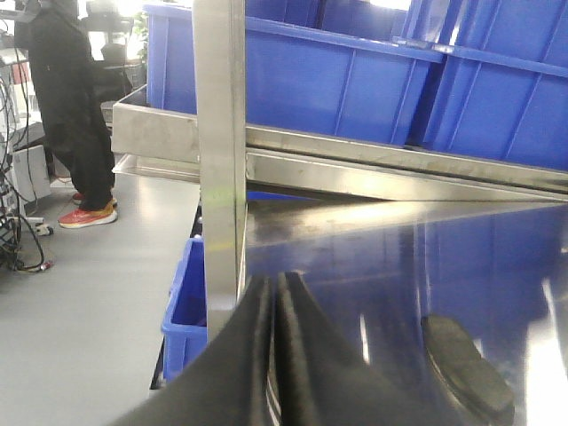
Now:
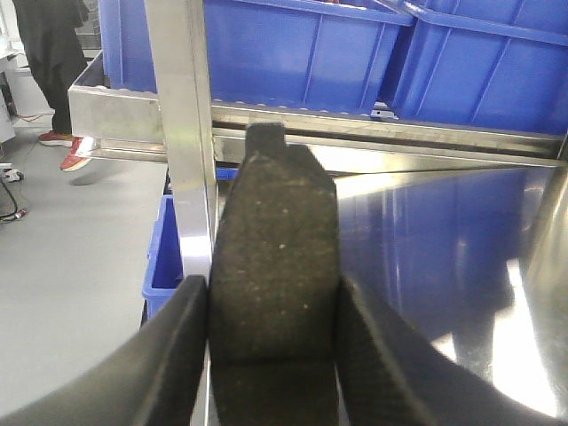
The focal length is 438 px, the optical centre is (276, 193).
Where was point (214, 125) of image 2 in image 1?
[247, 145]
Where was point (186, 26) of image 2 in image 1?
[229, 43]
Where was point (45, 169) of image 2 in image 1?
[75, 226]
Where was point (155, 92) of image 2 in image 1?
[194, 112]
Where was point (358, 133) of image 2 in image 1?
[390, 162]
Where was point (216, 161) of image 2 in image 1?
[248, 180]
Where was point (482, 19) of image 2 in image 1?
[511, 56]
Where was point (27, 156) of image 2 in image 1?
[59, 213]
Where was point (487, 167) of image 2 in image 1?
[525, 201]
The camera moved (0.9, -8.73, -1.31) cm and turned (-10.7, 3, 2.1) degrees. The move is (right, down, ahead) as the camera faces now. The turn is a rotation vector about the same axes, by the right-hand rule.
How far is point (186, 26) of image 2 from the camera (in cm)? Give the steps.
In image 1: (229, 43)
Lens distortion: small
With the camera's turn undone = (229, 43) rotated by (10.7, -3, -2.1) degrees = (193, -55)
Shift in y = -55 − 26 = -81 px
Pixels from centre = -55 − 193 = -248 px
Depth = (focal length × move down − pixels from centre × move ahead) ÷ shift = (438 × (-8.73) − (-248) × (-1.31)) ÷ (-81) = (-3823.74 − 324.88) ÷ (-81) = -4148.62 ÷ (-81) = 51.2 cm
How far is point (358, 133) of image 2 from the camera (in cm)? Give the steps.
In image 1: (390, 162)
Lens distortion: small
With the camera's turn undone = (390, 162) rotated by (10.7, -3, -2.1) degrees = (366, 75)
Shift in y = 75 − 133 = -58 px
Pixels from centre = 75 − 193 = -118 px
Depth = (focal length × move down − pixels from centre × move ahead) ÷ shift = (438 × (-8.73) − (-118) × (-1.31)) ÷ (-58) = (-3823.74 − 154.58) ÷ (-58) = -3978.32 ÷ (-58) = 68.6 cm
